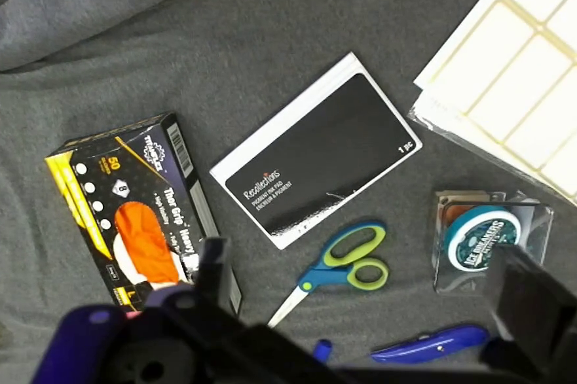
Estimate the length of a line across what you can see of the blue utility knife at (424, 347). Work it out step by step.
Real span ≈ 13.9 cm
Opposite edges: (377, 362), (486, 329)
Span in the image = sqrt((486 - 377)^2 + (362 - 329)^2) = 114 px
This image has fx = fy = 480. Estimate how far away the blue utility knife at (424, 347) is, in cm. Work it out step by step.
Depth = focal length * real span / span in the image = 480 * 13.9 / 114 = 58.5 cm
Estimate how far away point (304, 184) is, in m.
0.536
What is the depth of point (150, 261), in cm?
52.2
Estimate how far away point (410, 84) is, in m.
0.495
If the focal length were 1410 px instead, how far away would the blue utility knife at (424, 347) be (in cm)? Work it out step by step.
Depth = focal length * real span / span in the image = 1410 * 13.9 / 114 = 171.9 cm
